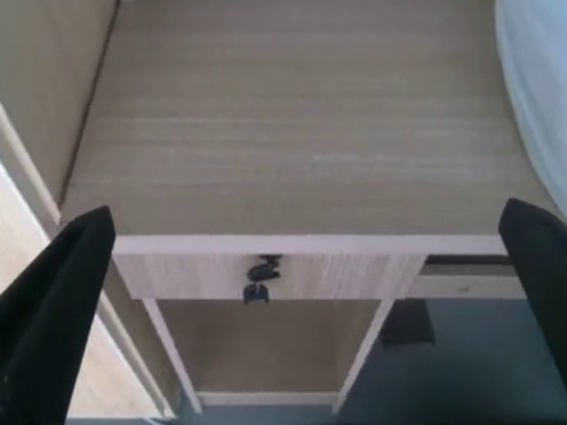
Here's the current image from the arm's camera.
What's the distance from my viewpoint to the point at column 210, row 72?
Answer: Maybe 52.3 cm.
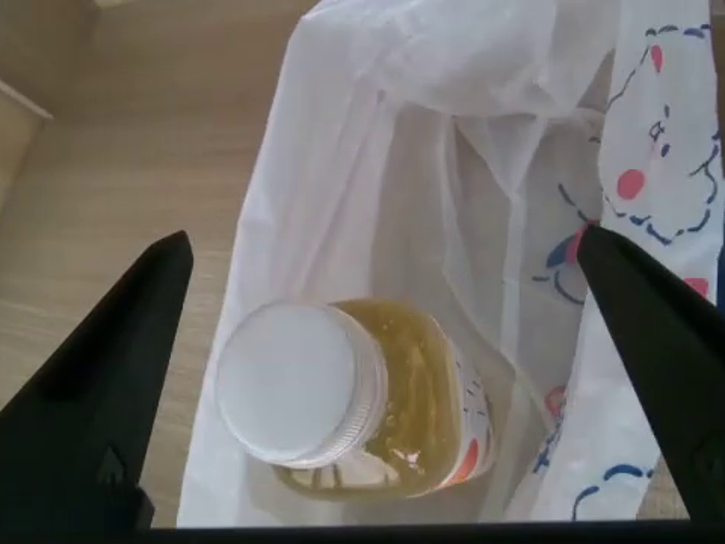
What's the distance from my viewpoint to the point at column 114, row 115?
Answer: Maybe 45.8 cm.
